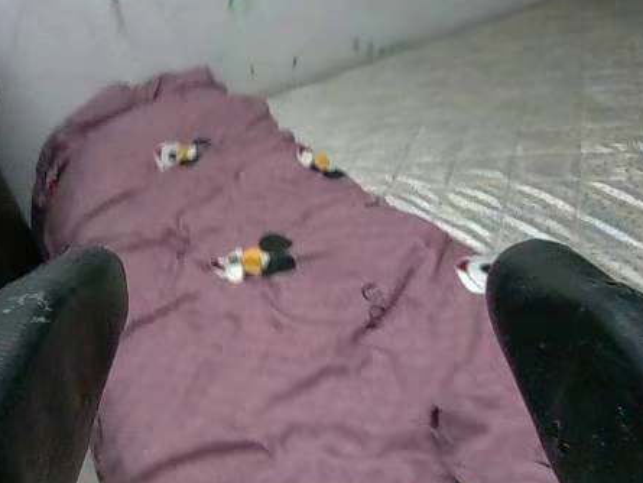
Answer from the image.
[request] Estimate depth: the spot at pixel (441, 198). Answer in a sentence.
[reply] The distance between the lens and the spot at pixel (441, 198) is 89 centimeters.
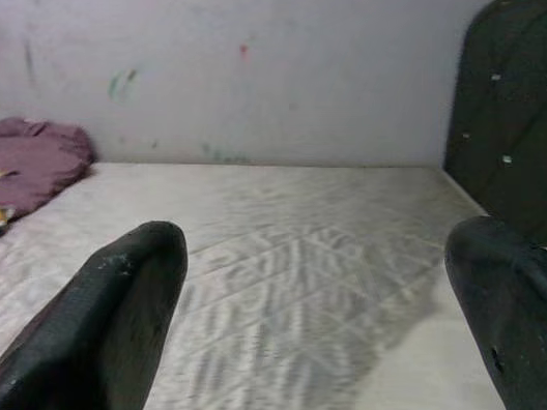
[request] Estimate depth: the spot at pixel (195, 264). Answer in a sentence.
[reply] The distance between the lens and the spot at pixel (195, 264) is 86 centimeters.
